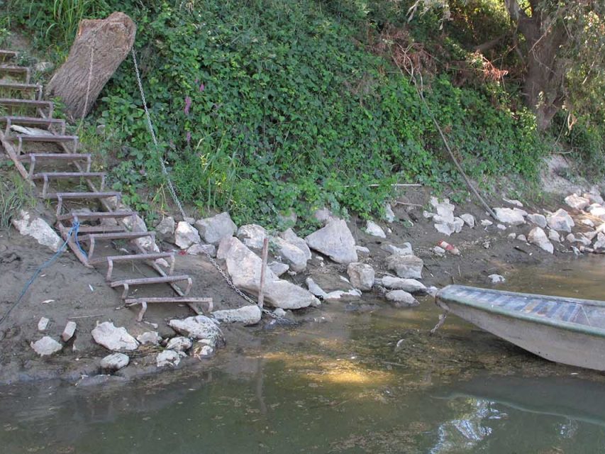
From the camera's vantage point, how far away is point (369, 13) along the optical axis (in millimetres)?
12598

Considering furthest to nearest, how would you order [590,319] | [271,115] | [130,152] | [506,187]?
[506,187] → [271,115] → [130,152] → [590,319]

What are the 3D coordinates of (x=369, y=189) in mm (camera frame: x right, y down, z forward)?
(986, -560, 9702)

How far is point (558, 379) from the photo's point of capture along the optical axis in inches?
218

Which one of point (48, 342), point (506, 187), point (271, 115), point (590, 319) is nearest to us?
point (48, 342)

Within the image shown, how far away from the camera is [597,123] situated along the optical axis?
646 inches

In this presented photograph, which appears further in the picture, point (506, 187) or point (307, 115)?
point (506, 187)

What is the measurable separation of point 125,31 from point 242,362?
14.3 ft

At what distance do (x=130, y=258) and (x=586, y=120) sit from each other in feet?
41.6

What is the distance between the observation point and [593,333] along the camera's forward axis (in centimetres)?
537

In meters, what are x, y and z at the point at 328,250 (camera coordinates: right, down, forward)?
(0.32, 0.29, 8.21)

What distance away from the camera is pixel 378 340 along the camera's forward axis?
6.32 metres

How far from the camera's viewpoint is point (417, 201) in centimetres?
1051

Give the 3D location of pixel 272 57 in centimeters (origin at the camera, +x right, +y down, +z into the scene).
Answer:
(-44, -244, 952)

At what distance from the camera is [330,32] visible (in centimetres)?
1112

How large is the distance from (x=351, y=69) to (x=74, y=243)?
605 cm

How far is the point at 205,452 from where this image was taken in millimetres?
4220

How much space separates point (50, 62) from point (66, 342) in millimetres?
4532

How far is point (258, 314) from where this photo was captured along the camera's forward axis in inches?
257

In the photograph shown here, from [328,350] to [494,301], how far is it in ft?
5.60

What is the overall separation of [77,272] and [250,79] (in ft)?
14.0

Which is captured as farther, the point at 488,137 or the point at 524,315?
the point at 488,137
